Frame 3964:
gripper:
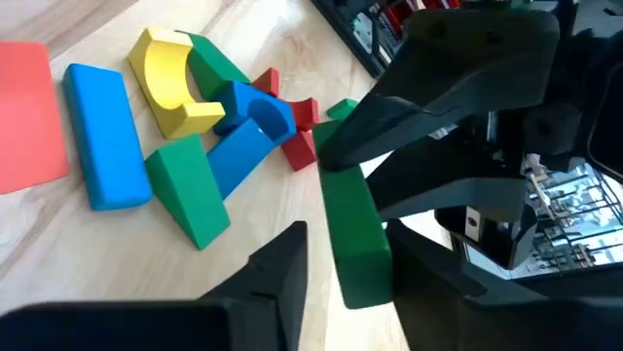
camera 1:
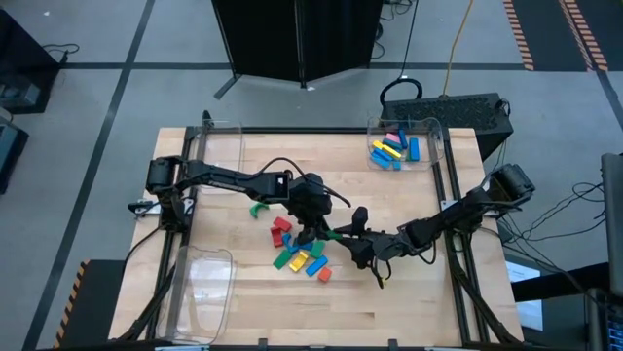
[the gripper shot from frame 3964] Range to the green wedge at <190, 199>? 179 millimeters
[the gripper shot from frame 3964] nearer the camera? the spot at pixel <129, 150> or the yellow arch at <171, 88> The spot at pixel <129, 150>
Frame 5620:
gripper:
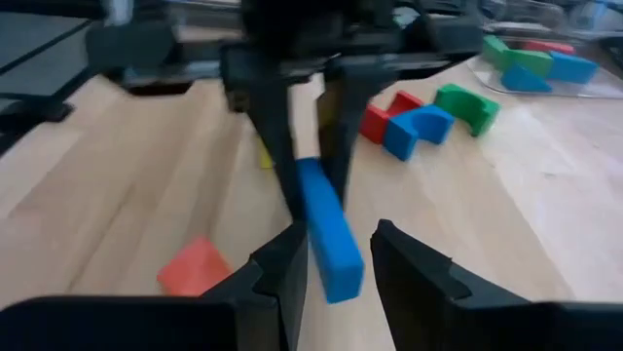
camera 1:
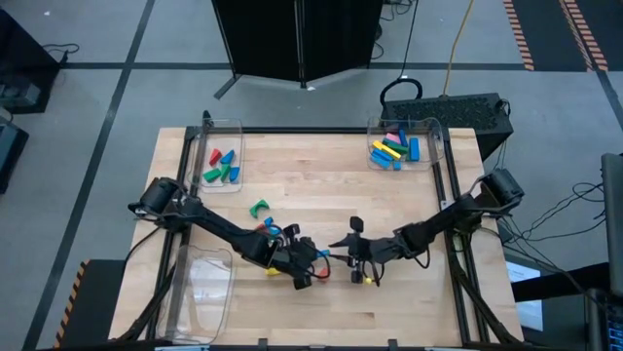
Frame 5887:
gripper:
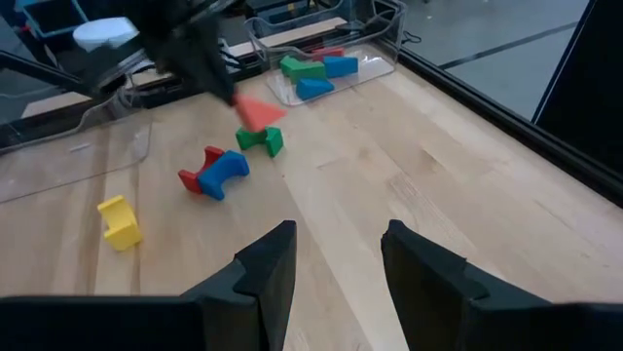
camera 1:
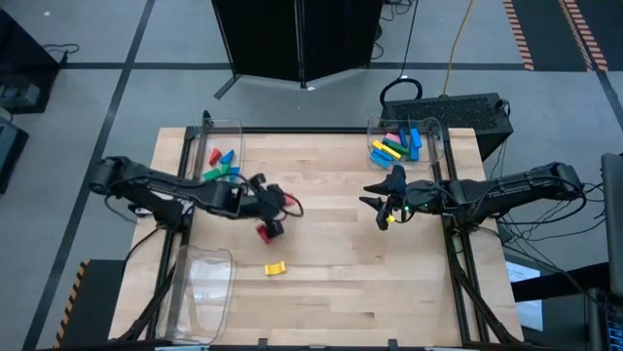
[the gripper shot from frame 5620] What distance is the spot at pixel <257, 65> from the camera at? 139 millimeters
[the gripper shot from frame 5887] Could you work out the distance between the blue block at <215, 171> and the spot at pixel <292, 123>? 156 millimeters
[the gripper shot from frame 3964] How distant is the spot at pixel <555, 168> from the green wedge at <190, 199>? 185 millimeters
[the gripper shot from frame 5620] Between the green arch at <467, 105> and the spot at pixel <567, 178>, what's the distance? 114 millimeters
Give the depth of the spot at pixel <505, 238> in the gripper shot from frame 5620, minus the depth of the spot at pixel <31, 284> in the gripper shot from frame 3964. 104 millimeters
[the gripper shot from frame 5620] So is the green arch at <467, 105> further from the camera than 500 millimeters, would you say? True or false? False
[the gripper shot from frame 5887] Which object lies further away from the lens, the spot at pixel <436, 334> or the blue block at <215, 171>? The blue block at <215, 171>
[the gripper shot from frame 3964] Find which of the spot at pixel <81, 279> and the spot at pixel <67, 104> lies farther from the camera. The spot at pixel <67, 104>
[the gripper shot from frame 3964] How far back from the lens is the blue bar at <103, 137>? 155 millimeters
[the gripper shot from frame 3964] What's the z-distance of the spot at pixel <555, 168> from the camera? 144 millimeters
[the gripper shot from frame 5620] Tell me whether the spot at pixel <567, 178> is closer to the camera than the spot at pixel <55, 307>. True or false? False
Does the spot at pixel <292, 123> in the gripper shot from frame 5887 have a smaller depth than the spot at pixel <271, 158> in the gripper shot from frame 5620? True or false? False
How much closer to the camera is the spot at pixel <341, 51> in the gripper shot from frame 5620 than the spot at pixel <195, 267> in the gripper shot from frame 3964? 29 millimeters
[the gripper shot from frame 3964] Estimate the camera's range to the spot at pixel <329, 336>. 242 millimeters
